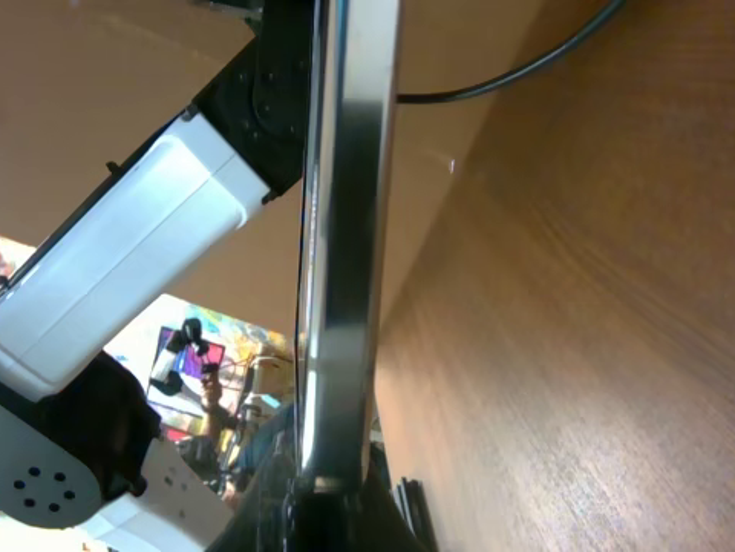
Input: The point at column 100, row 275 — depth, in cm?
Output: around 24.2 centimetres
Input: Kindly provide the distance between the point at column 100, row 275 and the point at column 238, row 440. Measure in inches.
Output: around 65.3 inches
